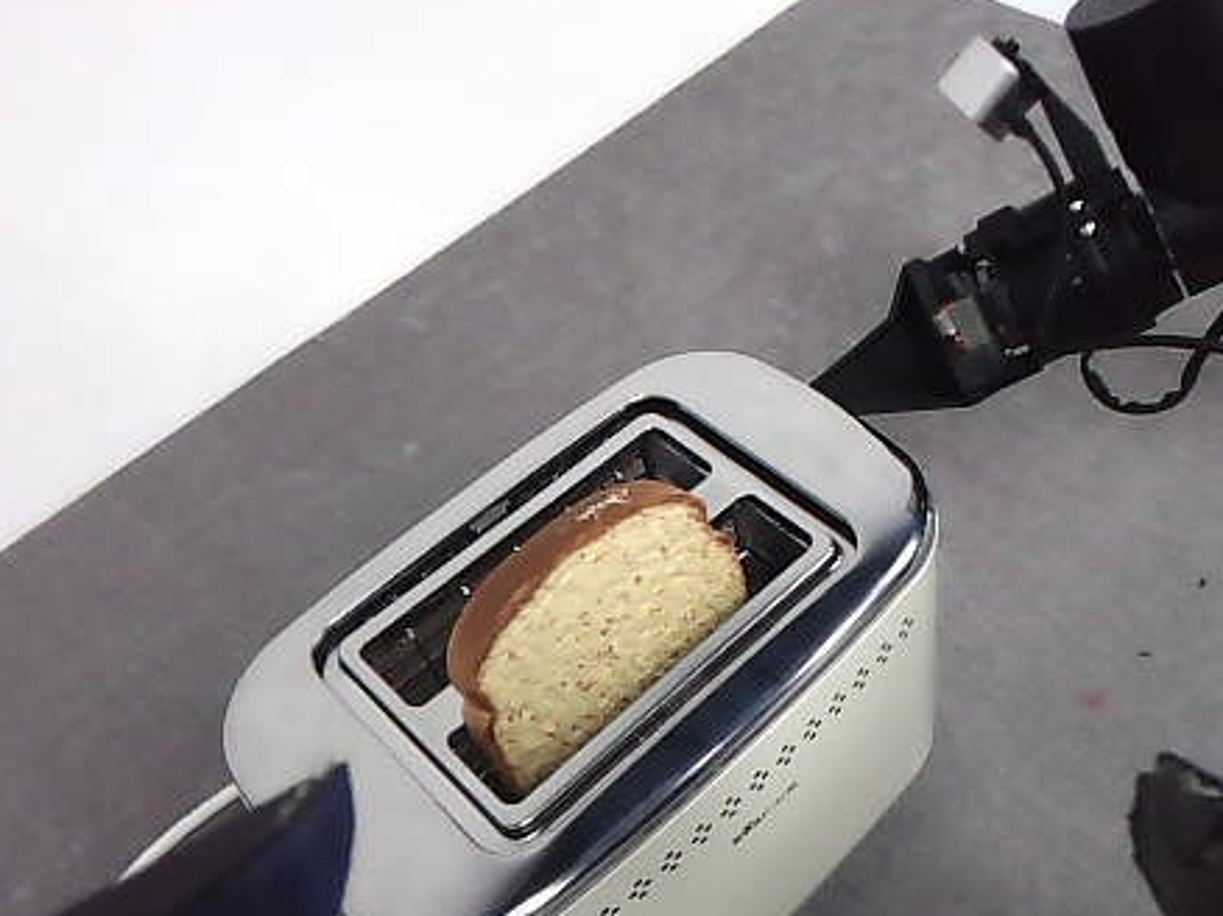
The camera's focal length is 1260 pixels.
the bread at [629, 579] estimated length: 10.4 centimeters
